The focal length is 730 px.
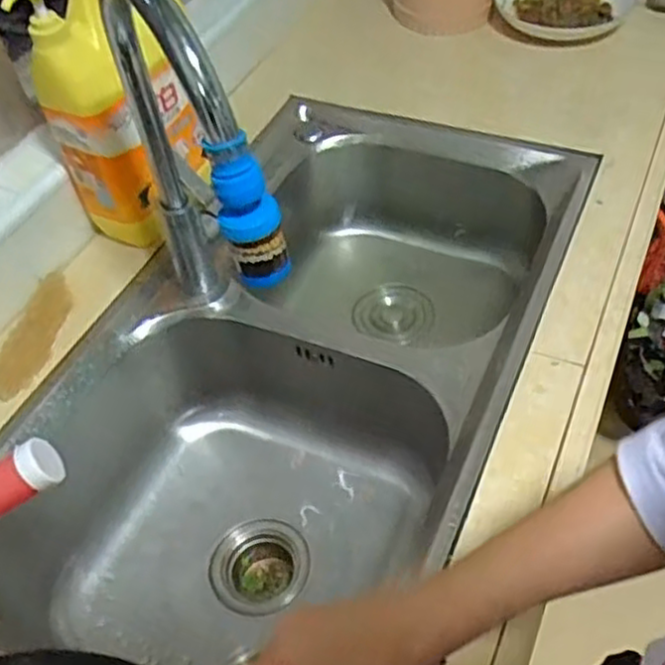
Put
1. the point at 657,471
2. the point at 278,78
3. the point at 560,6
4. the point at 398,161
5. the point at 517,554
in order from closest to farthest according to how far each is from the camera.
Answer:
the point at 657,471
the point at 517,554
the point at 398,161
the point at 560,6
the point at 278,78

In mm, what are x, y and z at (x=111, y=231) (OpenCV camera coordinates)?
(-251, -114, 851)

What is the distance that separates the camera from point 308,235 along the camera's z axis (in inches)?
40.91

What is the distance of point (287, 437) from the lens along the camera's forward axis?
858 mm

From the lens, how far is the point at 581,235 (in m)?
0.801

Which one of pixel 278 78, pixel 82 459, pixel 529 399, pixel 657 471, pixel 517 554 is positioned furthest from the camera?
pixel 278 78

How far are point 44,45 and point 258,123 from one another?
75.2 centimetres

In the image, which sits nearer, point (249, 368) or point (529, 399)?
point (529, 399)

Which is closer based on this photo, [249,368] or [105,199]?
[105,199]

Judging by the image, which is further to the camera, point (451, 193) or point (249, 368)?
point (451, 193)

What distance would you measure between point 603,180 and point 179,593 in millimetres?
673

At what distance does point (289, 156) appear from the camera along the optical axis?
1005 mm

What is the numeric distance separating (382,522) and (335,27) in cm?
81.4

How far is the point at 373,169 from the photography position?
101.8 cm

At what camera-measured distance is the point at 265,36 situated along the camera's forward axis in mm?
1270

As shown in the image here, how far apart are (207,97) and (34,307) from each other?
373mm

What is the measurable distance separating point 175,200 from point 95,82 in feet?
0.407

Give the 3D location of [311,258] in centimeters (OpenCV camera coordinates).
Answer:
(-2.9, -10.4, 104.7)

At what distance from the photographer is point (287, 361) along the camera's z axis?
34.10 inches

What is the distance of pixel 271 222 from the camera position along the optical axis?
512mm

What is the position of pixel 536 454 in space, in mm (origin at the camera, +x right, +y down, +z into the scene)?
(177, 106, 617)

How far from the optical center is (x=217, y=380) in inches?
36.91

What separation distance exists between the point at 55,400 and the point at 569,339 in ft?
1.660
